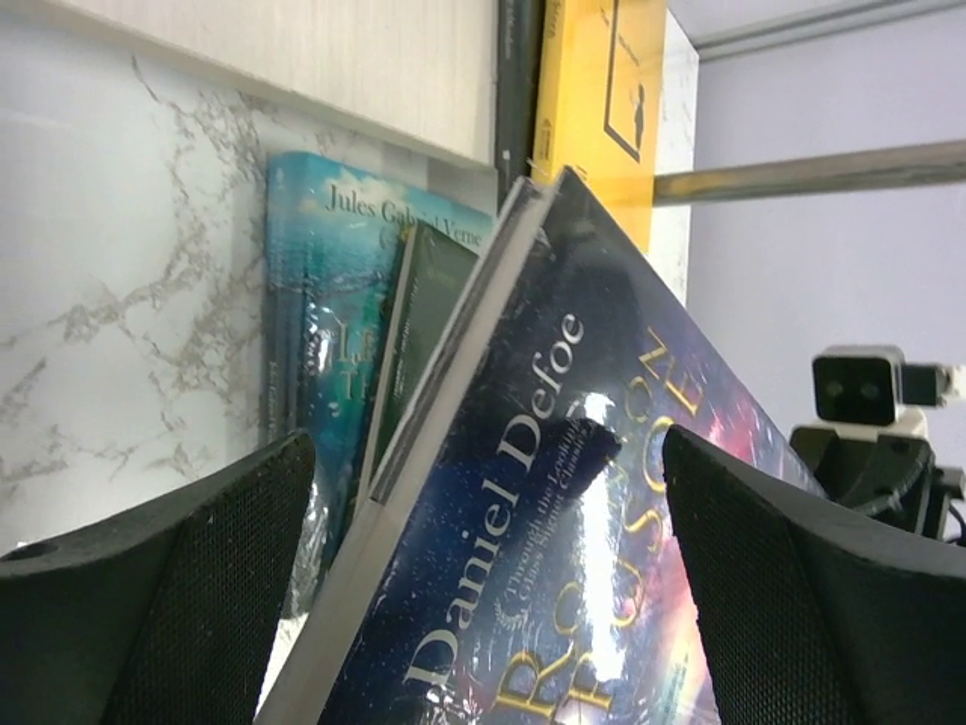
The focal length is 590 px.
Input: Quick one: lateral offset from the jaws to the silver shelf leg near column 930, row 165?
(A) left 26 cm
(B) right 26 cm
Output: B
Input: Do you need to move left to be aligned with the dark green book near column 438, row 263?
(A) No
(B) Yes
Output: B
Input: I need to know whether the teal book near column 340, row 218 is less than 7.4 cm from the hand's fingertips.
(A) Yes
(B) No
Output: B
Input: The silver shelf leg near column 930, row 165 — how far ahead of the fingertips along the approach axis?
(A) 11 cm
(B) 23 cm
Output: B
